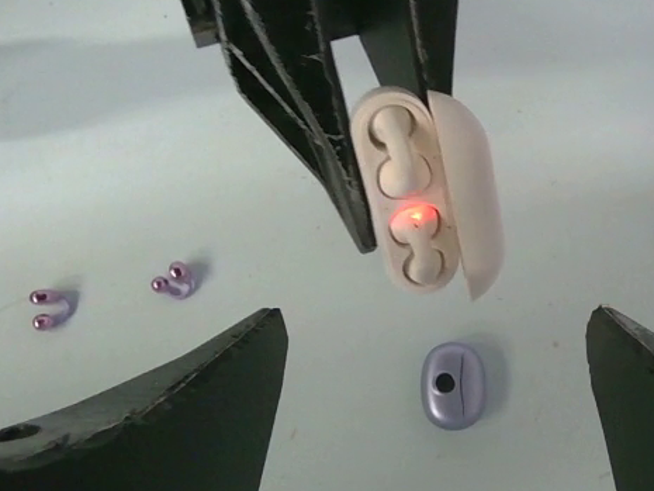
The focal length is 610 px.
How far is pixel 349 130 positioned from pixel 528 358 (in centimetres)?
34.0

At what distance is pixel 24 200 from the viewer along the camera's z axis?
0.521 metres

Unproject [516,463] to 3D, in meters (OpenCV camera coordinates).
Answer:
(0.142, 0.164, 0.433)

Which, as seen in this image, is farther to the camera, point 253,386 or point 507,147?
point 507,147

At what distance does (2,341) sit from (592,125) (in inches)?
20.19

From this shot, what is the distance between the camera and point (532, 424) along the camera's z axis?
1.451ft

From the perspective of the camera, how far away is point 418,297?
48.0 centimetres

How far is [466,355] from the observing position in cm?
44.0

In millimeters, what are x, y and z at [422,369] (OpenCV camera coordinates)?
(74, 95, 459)

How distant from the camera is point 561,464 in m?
0.431

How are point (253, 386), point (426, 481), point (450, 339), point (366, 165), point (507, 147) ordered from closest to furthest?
point (253, 386) < point (366, 165) < point (426, 481) < point (450, 339) < point (507, 147)

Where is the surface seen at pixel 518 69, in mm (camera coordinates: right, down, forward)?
(182, -168, 555)

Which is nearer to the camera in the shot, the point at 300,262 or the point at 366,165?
the point at 366,165

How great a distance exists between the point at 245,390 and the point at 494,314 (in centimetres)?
38.2

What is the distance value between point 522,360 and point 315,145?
32.7 centimetres

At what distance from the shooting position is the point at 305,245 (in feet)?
1.635

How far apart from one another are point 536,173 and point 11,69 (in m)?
0.456

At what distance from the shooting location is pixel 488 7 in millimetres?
580

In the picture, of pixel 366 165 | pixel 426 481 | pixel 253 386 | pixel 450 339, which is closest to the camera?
pixel 253 386

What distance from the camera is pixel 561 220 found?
50.0cm

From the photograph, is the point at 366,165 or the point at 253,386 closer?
the point at 253,386

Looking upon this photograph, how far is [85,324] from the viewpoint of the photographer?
0.484 m

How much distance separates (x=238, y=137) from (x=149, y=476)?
0.468m
